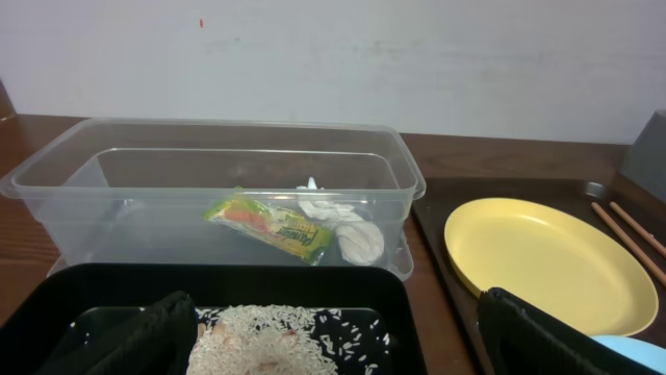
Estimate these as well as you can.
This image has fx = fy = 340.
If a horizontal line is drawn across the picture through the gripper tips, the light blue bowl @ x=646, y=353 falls below it.
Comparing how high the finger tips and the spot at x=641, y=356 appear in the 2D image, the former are higher.
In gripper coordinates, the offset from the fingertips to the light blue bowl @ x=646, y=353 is 0.202 m right, 0.120 m down and 0.078 m forward.
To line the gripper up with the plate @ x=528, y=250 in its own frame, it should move 0.204 m right and 0.144 m down.
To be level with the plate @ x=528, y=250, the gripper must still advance 0.221 m.
